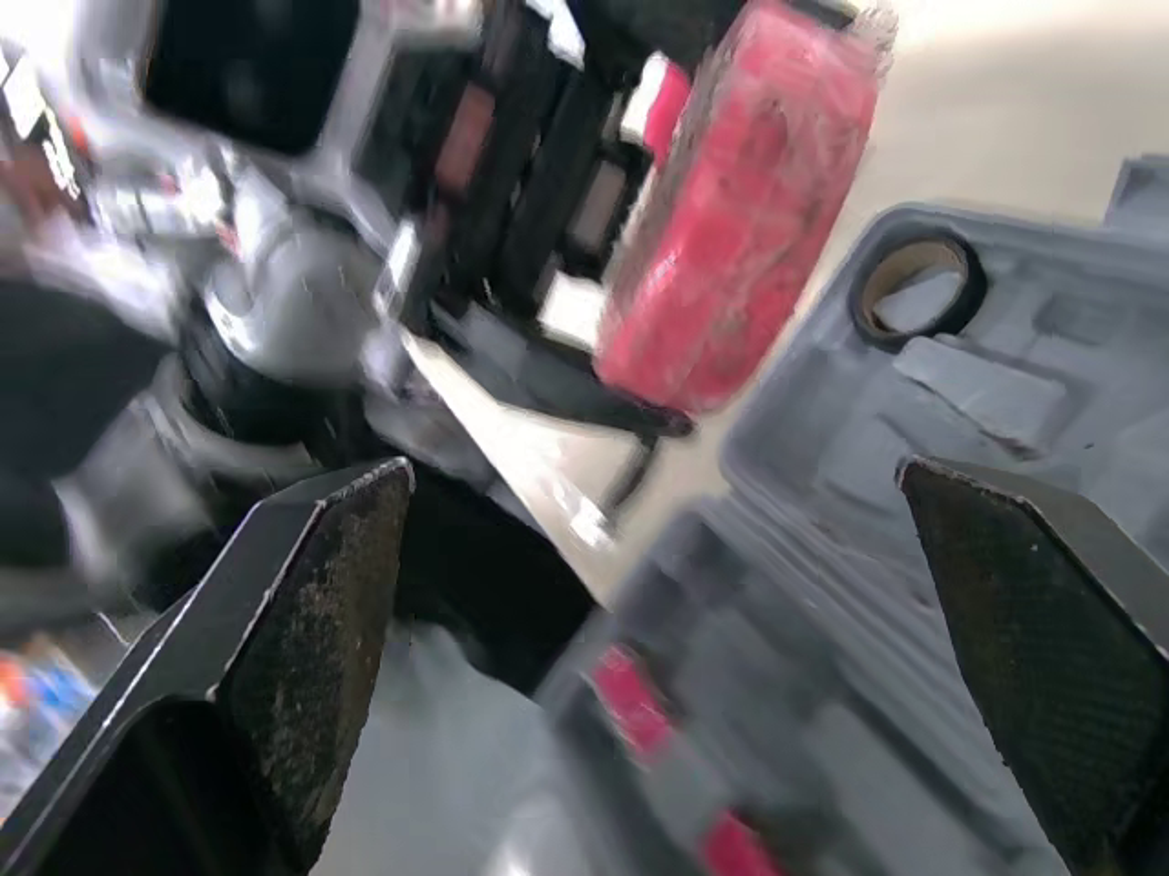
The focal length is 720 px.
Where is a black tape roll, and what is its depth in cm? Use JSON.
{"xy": [899, 260], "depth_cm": 24.7}
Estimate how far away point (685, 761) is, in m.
0.227
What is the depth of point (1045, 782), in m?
0.070
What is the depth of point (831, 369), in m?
0.257
